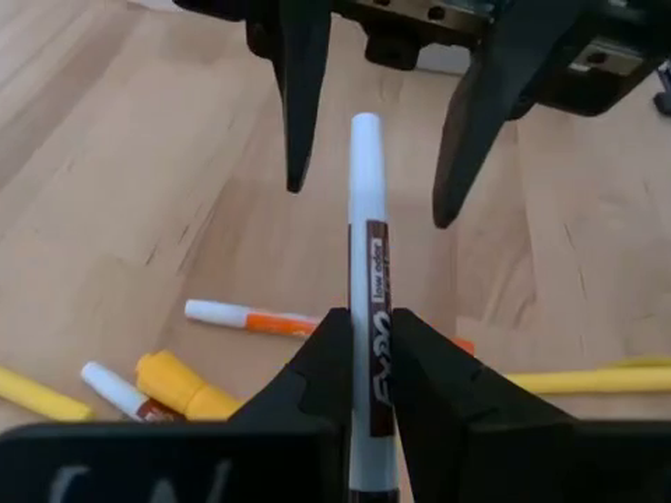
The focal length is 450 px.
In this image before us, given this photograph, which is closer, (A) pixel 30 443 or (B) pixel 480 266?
(A) pixel 30 443

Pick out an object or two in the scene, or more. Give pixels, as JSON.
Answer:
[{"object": "dark cap", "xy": [373, 496]}]

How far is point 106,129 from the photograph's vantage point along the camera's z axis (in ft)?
0.90

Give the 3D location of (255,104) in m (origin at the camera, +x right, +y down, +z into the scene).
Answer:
(-0.055, -0.101, 0.311)

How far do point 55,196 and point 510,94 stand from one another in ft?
0.75

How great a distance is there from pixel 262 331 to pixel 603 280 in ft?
0.65

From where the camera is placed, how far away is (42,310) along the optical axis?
20.2 centimetres

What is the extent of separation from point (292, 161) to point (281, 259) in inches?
4.52

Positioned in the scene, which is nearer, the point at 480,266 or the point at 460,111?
the point at 460,111

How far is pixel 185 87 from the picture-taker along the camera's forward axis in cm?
31.0

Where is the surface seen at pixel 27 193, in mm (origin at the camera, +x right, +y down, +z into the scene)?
(-164, -31, 238)

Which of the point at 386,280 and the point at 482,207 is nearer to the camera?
the point at 386,280

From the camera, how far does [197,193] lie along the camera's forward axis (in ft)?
0.84

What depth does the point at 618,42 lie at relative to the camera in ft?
0.51

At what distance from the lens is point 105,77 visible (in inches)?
11.97

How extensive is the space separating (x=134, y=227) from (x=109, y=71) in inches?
5.52

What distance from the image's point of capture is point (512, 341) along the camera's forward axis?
9.03 inches

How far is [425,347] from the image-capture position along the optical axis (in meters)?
0.08
